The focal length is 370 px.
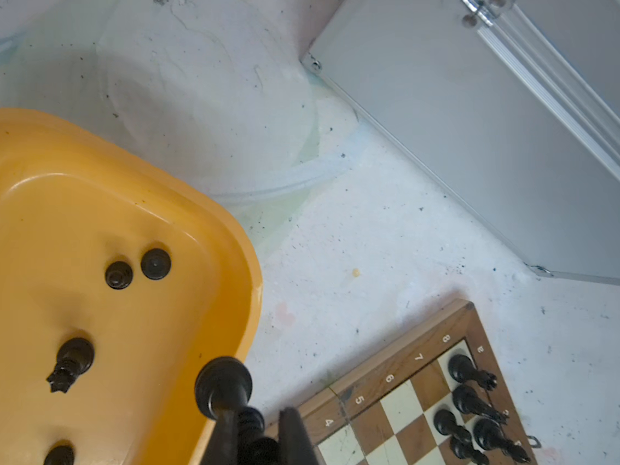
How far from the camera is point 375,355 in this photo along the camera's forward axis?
0.274m

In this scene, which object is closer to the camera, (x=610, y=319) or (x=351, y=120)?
(x=351, y=120)

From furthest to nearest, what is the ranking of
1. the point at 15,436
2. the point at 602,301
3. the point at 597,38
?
the point at 602,301 → the point at 15,436 → the point at 597,38

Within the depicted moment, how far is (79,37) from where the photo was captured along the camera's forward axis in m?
0.203

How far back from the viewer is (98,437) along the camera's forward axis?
0.679 feet

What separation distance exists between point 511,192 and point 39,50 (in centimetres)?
29.9

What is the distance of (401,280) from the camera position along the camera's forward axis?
0.285m

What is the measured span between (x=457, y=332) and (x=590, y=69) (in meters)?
0.179

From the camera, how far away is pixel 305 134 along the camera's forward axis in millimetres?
257

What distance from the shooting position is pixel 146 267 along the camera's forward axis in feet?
0.692

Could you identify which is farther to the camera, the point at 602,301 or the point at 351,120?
the point at 602,301

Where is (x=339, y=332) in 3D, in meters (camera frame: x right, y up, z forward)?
(0.018, -0.065, 0.267)

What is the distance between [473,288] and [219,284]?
199 mm

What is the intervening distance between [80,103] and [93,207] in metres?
0.060

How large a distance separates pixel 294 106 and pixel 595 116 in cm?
15.8

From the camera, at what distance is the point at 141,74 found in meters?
0.217

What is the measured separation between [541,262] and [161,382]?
0.942ft

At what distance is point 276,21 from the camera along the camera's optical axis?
24.9cm

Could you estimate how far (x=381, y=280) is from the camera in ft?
0.916

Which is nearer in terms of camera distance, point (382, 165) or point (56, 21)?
point (56, 21)

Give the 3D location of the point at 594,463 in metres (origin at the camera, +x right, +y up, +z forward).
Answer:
(0.237, -0.182, 0.354)

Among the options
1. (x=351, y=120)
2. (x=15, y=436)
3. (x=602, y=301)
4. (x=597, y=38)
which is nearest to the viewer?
(x=597, y=38)

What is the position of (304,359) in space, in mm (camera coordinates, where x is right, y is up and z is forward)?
(-6, -81, 258)
